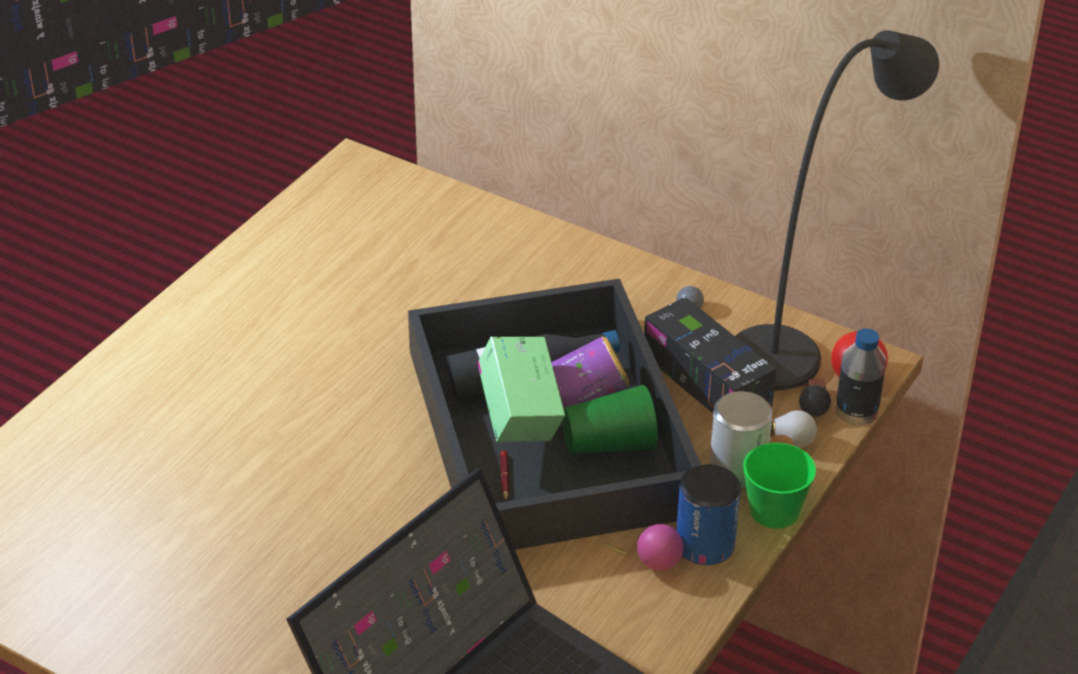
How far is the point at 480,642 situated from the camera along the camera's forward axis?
242.9 centimetres

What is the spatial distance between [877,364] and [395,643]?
765 mm

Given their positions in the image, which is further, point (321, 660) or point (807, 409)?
point (807, 409)

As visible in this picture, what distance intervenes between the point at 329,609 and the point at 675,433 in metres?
0.571

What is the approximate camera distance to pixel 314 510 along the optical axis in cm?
262.1

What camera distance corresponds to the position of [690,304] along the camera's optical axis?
2.823m

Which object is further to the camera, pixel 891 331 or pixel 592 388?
pixel 891 331

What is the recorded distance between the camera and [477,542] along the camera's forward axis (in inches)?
95.31

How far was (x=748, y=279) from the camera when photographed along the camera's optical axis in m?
3.236

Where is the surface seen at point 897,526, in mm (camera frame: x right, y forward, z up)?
(587, 3370, -311)

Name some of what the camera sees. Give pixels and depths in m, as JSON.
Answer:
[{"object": "ball", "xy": [660, 547], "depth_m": 2.508}, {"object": "bottle", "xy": [861, 380], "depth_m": 2.694}]

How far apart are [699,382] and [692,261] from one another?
1.816 ft

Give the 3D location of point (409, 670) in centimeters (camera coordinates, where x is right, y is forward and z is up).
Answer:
(-14.8, 235.7, -38.2)

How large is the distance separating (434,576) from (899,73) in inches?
35.80

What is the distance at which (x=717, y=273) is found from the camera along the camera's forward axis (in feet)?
10.710

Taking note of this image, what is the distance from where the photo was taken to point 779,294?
276.3 centimetres

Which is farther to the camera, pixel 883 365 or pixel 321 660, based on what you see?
pixel 883 365

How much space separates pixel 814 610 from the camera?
3.597m
